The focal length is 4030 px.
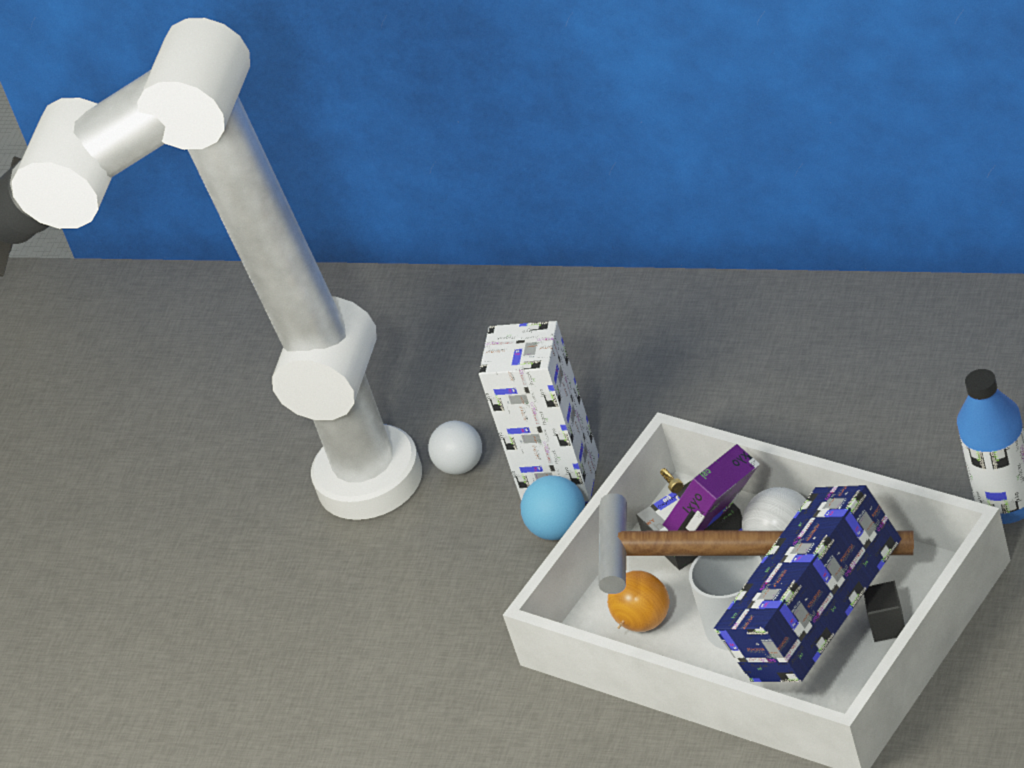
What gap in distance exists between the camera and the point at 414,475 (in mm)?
4253

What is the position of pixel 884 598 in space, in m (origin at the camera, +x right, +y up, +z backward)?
(0.363, -0.209, -3.929)

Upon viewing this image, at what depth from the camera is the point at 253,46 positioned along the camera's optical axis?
461.8 cm

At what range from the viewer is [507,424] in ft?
13.524

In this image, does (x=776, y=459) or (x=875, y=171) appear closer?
(x=776, y=459)

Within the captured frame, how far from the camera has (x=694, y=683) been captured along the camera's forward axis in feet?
12.742

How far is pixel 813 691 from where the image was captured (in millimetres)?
3922

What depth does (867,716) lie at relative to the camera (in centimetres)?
380.9

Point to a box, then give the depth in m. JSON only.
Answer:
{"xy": [808, 584], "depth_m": 3.850}

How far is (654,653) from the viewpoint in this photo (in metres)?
3.909

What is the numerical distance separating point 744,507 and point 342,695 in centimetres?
45.4

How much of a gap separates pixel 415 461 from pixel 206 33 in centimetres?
57.7

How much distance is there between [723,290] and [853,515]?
0.541m

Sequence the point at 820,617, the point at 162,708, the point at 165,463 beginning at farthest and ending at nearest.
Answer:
the point at 165,463 > the point at 162,708 > the point at 820,617

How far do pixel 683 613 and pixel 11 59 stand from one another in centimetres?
120.4

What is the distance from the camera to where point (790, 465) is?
4065 millimetres

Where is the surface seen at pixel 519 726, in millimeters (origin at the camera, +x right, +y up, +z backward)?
(7, -339, -3985)

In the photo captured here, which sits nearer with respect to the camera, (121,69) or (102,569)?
(102,569)
